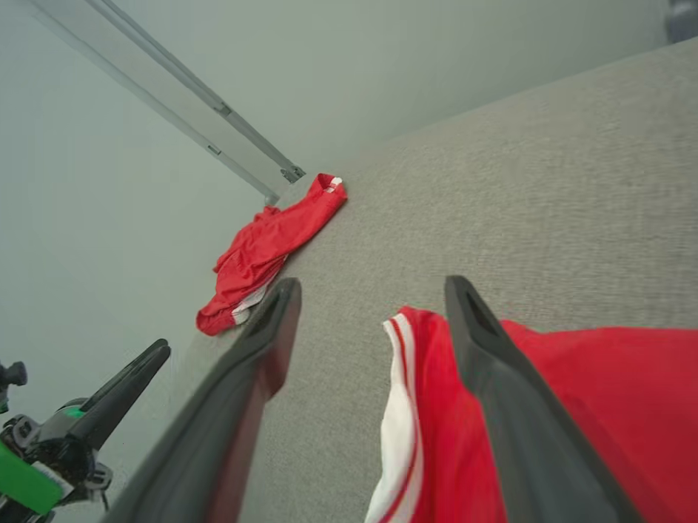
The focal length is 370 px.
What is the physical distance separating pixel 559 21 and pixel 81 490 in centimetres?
74.6

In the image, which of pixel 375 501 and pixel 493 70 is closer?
pixel 375 501

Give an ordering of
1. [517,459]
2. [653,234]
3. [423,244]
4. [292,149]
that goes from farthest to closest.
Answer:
[292,149], [423,244], [653,234], [517,459]

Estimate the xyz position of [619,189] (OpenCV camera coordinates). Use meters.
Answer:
(0.164, -0.044, 0.213)

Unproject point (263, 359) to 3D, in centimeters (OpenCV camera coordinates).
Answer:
(-1.9, 2.2, 8.3)

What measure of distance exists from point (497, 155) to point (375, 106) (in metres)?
0.531

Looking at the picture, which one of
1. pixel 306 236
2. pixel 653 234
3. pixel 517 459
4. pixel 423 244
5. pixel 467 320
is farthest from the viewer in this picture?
pixel 306 236

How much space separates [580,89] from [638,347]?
23.1cm

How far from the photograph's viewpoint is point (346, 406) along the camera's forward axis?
0.910 feet

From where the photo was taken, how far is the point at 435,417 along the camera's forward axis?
0.694ft

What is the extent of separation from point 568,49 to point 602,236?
484mm

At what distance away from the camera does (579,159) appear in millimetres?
248

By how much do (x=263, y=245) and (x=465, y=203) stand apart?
279 millimetres

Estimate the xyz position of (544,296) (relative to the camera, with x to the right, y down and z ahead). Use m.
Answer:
(0.115, 0.020, 0.211)

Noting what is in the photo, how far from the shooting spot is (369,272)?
1.133 feet

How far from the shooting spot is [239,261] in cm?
50.7

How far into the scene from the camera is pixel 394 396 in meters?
0.232

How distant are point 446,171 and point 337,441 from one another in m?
0.254

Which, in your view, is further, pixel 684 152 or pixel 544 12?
pixel 544 12

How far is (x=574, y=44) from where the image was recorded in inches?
20.57

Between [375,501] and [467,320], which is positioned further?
[375,501]

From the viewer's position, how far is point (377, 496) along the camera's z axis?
0.205 metres

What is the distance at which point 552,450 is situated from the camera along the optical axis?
0.196ft
